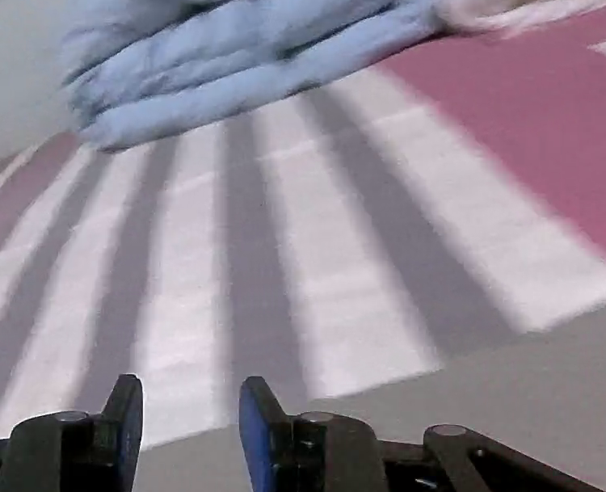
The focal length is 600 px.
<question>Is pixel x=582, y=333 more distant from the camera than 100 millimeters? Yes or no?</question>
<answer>yes</answer>
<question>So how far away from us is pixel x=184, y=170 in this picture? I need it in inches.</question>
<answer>About 25.3 inches.</answer>
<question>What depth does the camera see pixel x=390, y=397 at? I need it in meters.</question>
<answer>The depth is 0.266 meters.</answer>
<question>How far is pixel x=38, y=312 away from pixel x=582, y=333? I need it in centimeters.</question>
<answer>Around 39.6 centimeters.</answer>
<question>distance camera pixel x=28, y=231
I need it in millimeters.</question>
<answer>The depth is 637 millimeters.</answer>
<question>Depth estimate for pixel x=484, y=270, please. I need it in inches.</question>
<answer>It's 13.0 inches away.</answer>
